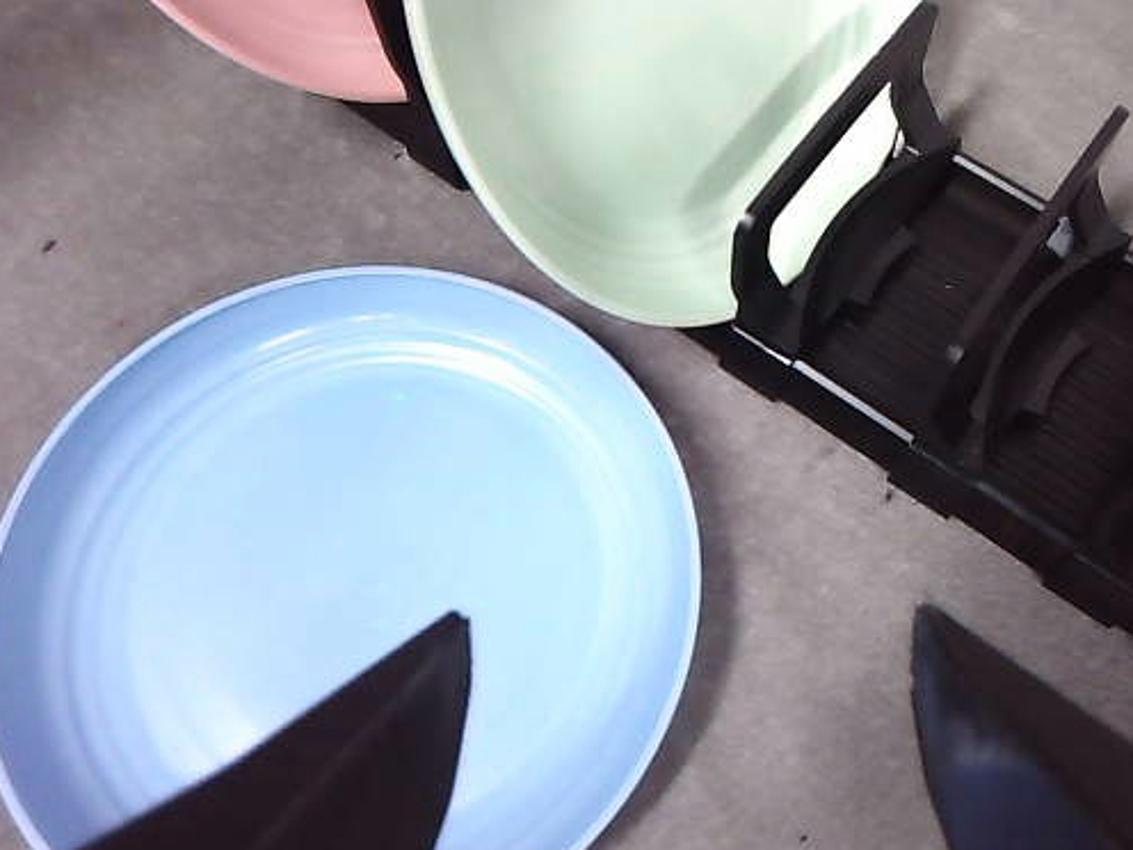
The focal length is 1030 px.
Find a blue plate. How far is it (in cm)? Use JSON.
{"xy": [343, 458], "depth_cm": 32.7}
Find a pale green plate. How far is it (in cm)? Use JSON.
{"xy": [638, 21], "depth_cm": 31.3}
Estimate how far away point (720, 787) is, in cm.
29.6
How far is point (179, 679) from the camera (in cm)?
29.9
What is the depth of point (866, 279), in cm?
35.0
